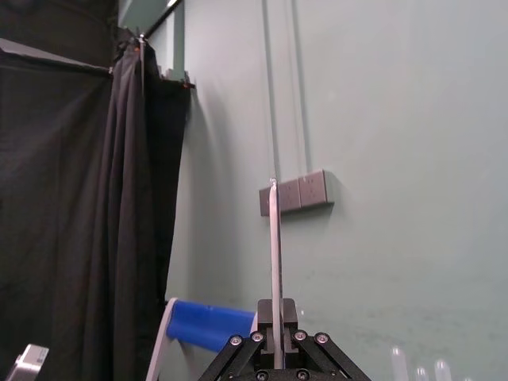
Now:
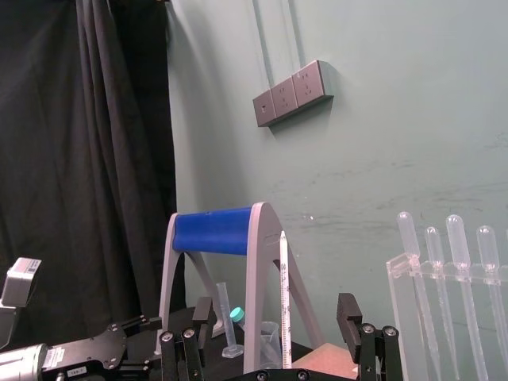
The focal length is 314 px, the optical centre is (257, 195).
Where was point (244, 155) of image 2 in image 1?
[243, 237]
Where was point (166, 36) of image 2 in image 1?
[186, 116]
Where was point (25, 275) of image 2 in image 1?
[33, 366]
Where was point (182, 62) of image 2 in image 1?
[196, 141]
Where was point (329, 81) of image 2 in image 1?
[332, 189]
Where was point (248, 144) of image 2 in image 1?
[249, 229]
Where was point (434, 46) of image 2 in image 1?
[425, 180]
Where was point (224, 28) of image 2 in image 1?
[241, 122]
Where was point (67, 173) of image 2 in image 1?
[67, 230]
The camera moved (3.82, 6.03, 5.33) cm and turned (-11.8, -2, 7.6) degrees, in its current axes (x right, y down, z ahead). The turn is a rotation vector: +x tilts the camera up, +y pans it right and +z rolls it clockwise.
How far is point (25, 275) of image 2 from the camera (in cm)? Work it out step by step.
Same point in image 1: (33, 366)
Lens distortion: small
Without the rotation = (33, 366) rotated by (11.8, 2, -7.6) degrees = (86, 311)
Disparity in x = 86 - 25 = 61 px
Pixels from centre = 86 - 257 = -171 px
Depth = (focal length * move right - pixels from centre * move ahead) / disparity = (314 * 3.82 - (-171) * 5.33) / 61 = (1199.48 - (-911.43)) / 61 = 2110.91 / 61 = 34.6 cm
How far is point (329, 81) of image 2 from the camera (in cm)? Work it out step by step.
Same point in image 1: (332, 189)
Lens distortion: small
Without the rotation = (332, 189) rotated by (11.8, 2, -7.6) degrees = (340, 112)
Disparity in y = 112 - 81 = 31 px
Pixels from centre = 112 - 195 = -83 px
Depth = (focal length * move down - pixels from centre * move ahead) / disparity = (314 * 6.03 - (-83) * 5.33) / 31 = (1893.42 - (-442.39)) / 31 = 2335.81 / 31 = 75.3 cm
